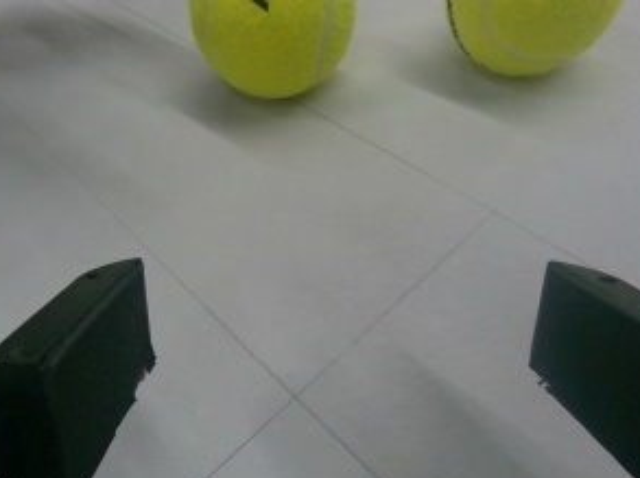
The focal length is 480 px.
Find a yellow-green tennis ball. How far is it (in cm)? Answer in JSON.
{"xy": [271, 42], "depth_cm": 16.9}
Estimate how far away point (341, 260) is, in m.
0.15
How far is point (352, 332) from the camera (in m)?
0.14
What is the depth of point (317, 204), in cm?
17.0
